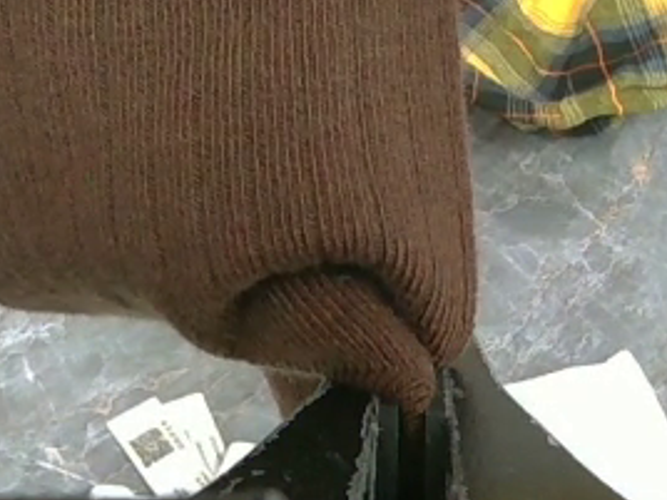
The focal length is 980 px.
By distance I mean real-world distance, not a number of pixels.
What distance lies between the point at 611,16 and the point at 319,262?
548mm

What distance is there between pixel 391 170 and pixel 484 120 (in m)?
0.52

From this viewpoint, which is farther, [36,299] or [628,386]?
[628,386]

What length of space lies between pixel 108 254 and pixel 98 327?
1.230ft

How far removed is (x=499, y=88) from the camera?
1.843 feet

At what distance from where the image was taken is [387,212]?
10.0cm

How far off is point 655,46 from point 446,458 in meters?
0.53

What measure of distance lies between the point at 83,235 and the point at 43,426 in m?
0.35

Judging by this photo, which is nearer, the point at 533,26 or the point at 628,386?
the point at 628,386

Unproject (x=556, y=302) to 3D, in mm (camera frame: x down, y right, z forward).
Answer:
(29, 126, 540)

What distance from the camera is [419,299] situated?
10.5 cm

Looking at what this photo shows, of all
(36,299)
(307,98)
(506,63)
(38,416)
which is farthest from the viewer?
(506,63)

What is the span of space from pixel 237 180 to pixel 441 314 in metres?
0.03

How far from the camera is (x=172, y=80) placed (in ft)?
0.33

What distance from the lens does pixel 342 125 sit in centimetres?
9.9

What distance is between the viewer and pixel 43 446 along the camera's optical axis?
0.43m

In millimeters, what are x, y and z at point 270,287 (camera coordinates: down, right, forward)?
(4, -7, 106)

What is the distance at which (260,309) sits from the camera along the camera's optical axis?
107mm

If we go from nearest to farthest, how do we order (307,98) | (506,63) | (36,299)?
(307,98) → (36,299) → (506,63)

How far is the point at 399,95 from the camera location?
10.0cm

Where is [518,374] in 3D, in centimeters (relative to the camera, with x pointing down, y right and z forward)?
(6.5, 9.8, 51.0)

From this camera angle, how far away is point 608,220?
58.4 centimetres

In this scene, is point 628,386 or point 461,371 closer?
point 461,371
